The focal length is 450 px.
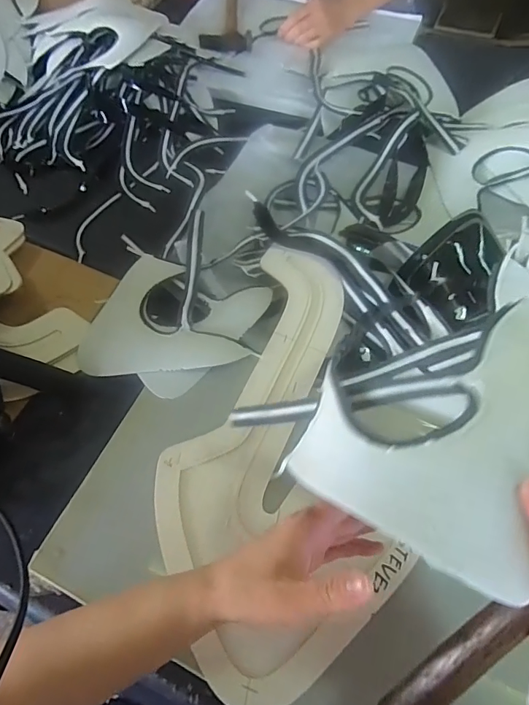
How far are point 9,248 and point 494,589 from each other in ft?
1.97

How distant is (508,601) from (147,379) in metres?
0.36

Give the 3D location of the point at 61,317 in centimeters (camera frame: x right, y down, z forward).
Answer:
(-24.8, -4.1, 53.1)

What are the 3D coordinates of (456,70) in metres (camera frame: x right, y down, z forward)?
(0.760, -1.133, 1.940)

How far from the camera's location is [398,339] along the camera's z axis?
49.5cm

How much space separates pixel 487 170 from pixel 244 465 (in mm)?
527

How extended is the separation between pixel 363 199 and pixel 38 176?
47.7cm

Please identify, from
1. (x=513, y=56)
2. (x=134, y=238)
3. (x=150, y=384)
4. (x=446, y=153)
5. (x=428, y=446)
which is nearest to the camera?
(x=428, y=446)

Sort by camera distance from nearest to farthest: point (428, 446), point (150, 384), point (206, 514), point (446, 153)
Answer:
1. point (428, 446)
2. point (206, 514)
3. point (150, 384)
4. point (446, 153)

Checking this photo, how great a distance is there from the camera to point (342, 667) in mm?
356

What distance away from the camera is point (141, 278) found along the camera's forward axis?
555 millimetres

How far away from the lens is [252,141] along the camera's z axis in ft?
2.25

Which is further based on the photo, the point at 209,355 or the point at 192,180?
the point at 192,180

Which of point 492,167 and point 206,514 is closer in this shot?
point 206,514

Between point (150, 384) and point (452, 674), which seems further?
point (150, 384)

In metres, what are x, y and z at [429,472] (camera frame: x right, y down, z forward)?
(0.093, 0.070, 0.268)

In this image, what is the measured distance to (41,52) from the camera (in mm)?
796

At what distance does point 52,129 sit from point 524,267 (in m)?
0.69

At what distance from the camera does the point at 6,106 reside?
2.478 ft

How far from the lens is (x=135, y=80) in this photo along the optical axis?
72.1cm

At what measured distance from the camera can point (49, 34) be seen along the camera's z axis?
792 millimetres

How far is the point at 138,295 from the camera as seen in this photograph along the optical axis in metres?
0.54

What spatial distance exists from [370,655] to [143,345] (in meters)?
0.36
